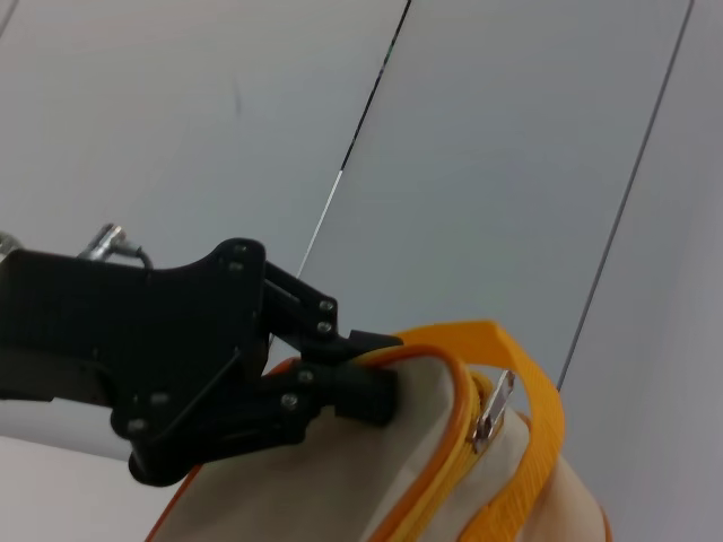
Measured from the camera, the spot at pixel (202, 234) is 31.5in away.
Measured from the camera, the spot at pixel (73, 492) is 25.0in away.
Measured from the camera, the spot at pixel (6, 90) is 25.9in away.
Measured from the camera, the spot at pixel (306, 417) is 7.6in away.
Measured from the camera, the spot at pixel (351, 64) is 34.5in away.
Measured from the camera, the spot at pixel (551, 32) is 28.5in away.
In this image, the depth of the spot at pixel (510, 158) is roughly 27.8in.
A string stretched from the spot at pixel (73, 492) to the spot at pixel (510, 158) would measure 20.9in.
